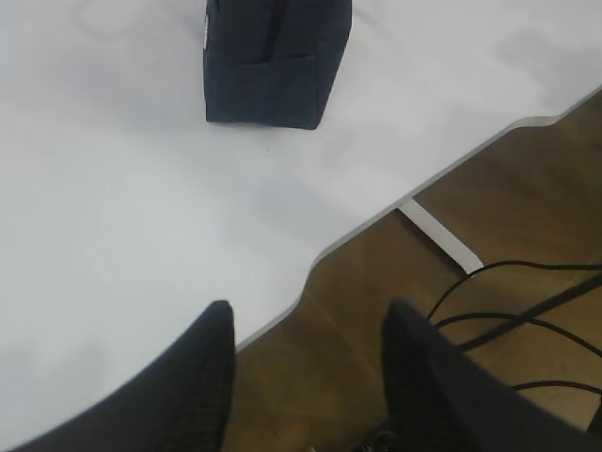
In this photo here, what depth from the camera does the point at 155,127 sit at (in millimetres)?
503

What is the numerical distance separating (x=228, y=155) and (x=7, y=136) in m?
0.222

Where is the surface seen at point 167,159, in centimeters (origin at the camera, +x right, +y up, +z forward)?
(-13.7, 5.3, 47.9)

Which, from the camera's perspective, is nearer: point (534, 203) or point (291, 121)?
point (291, 121)

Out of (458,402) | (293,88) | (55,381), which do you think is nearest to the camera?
(458,402)

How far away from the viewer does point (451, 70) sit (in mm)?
613

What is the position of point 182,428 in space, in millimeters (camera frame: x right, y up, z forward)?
(-18, -34, 72)

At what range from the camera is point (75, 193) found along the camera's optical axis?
44.4 cm

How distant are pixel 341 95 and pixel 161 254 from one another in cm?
29.1

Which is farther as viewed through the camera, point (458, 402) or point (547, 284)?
point (547, 284)

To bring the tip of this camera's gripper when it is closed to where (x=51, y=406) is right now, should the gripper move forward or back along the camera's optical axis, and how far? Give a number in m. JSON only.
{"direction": "forward", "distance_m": 0.215}

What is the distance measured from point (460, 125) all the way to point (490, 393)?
51.8 cm

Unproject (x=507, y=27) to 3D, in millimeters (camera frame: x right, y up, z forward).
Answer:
(302, 268, 684)

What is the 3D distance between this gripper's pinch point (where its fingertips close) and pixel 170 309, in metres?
0.293

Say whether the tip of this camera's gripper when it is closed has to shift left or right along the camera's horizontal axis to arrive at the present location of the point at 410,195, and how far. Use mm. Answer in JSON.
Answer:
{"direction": "right", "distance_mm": 116}

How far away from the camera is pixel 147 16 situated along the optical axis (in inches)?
24.21

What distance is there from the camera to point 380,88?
22.72 inches

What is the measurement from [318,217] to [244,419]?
0.766 m

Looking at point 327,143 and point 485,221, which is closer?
point 327,143

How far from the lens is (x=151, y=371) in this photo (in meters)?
0.084

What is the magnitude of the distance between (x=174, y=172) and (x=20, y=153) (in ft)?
0.499

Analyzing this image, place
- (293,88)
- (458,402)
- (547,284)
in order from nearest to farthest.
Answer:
(458,402) < (293,88) < (547,284)

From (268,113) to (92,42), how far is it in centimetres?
26.0

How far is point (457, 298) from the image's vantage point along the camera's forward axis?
1.257 metres

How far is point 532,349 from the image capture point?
1206mm

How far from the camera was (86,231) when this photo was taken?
42.1cm

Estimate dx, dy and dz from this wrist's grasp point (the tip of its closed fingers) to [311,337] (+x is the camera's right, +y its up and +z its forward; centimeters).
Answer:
(2.5, -28.7, 104.5)
